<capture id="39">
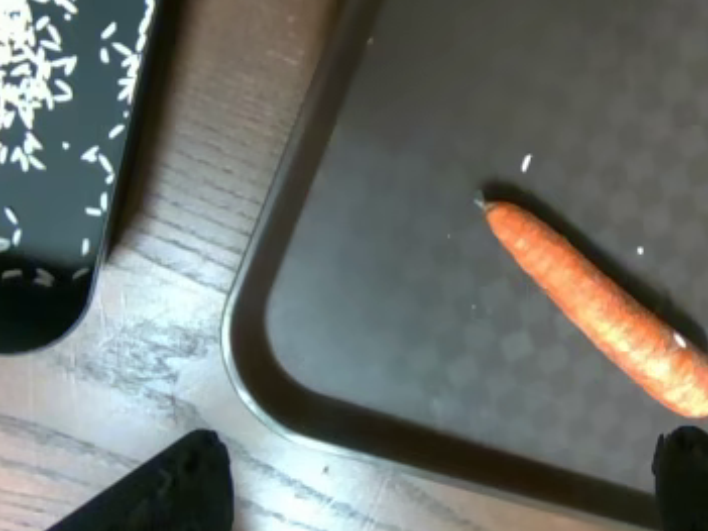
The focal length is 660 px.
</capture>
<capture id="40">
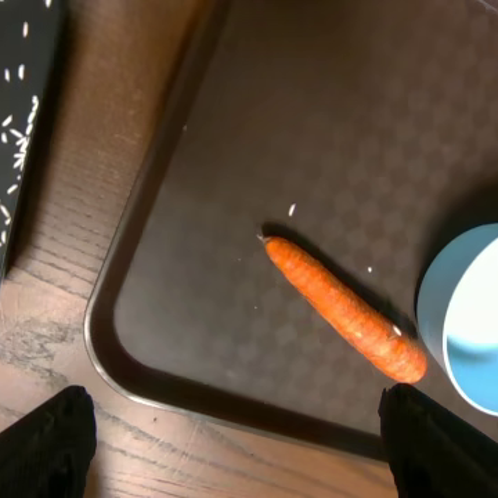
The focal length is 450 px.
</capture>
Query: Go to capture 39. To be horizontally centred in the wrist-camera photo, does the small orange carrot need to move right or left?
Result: left
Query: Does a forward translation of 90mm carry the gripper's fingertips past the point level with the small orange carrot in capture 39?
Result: no
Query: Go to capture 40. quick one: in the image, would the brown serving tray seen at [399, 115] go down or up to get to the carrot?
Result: down
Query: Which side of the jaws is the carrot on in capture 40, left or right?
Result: right
